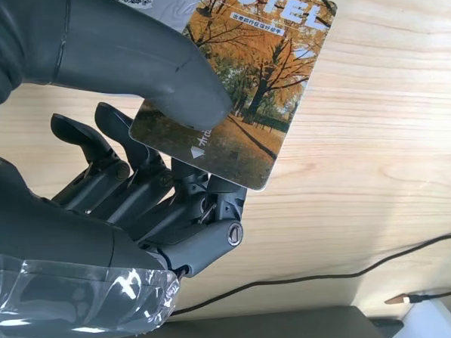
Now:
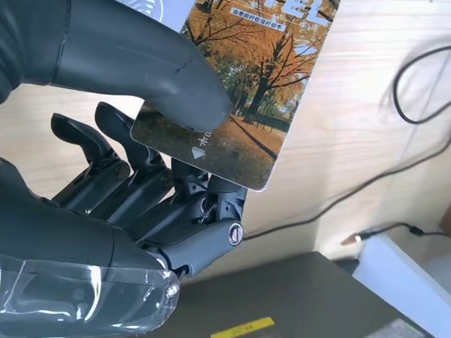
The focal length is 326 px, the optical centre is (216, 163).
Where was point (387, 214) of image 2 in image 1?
[446, 278]
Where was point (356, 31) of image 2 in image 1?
[450, 69]
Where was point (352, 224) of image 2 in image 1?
[402, 283]
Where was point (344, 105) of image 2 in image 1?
[417, 153]
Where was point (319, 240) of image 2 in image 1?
[359, 296]
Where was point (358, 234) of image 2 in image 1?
[407, 295]
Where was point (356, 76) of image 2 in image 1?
[439, 122]
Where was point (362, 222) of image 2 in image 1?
[414, 283]
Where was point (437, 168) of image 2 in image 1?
out of view
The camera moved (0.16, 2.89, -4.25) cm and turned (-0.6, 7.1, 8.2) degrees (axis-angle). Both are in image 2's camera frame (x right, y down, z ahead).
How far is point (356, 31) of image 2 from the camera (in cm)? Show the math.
In image 1: (450, 69)
Lens distortion: small
With the camera's turn undone = (450, 69) rotated by (0.6, -7.1, -8.2) degrees = (380, 45)
Disparity in x = 380 - 356 = 24 px
Pixels from centre = 380 - 216 = 164 px
Depth = (focal length × move right - pixels from centre × move ahead) / disparity = (326 × 0.16 - 164 × (-4.25)) / 24 = (52.16 - (-697)) / 24 = 749.16 / 24 = 31.2 cm
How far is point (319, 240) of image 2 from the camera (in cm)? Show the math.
In image 1: (359, 296)
Lens distortion: small
With the camera's turn undone = (359, 296) rotated by (0.6, -7.1, -8.2) degrees = (329, 268)
Disparity in y = 268 - 240 = 28 px
Pixels from centre = 268 - 163 = 105 px
Depth = (focal length × move down - pixels from centre × move ahead) / disparity = (326 × 2.89 - 105 × (-4.25)) / 28 = (942.14 - (-446.25)) / 28 = 1388.39 / 28 = 49.6 cm
